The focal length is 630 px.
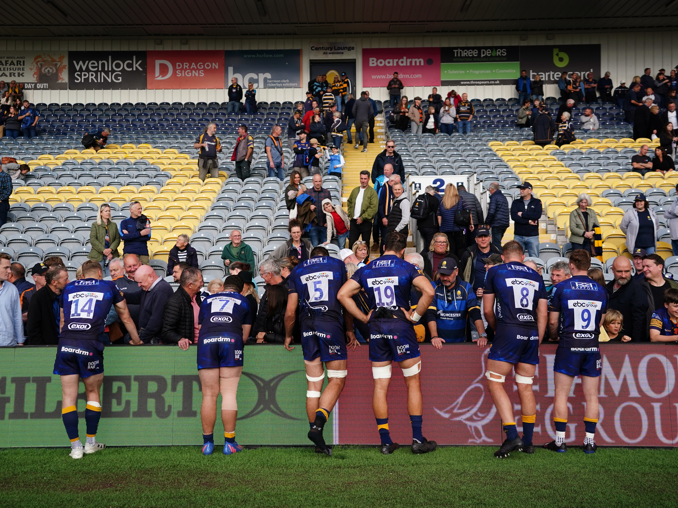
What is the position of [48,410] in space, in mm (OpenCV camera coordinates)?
(-2687, 1447, 5848)

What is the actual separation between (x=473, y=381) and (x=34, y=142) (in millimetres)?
16966

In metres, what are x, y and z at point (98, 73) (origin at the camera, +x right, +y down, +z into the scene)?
(-9.18, -6.88, 24.12)

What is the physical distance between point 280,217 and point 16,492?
289 inches

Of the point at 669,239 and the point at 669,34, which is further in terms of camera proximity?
the point at 669,34

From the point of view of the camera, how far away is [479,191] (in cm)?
1143

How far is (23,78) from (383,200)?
19825 millimetres

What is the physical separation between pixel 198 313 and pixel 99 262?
2793mm

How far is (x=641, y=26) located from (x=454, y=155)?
12.3 m

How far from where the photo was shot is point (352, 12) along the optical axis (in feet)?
69.7

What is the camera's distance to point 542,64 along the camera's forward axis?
77.5ft

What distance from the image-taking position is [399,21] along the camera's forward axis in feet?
72.2

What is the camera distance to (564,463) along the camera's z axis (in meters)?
5.09

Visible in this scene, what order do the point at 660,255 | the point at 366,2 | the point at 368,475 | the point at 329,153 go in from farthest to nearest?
the point at 366,2, the point at 329,153, the point at 660,255, the point at 368,475

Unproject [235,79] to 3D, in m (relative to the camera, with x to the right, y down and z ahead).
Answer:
(-3.63, -6.12, 22.17)

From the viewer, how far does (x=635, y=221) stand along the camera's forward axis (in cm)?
999

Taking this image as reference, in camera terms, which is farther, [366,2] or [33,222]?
[366,2]

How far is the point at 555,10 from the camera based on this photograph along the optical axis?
21.3m

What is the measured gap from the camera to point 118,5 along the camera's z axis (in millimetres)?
20422

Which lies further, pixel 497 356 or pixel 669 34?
pixel 669 34

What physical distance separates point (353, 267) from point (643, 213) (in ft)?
17.8

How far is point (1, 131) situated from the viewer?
65.6ft

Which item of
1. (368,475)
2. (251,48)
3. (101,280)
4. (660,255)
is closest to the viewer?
(368,475)
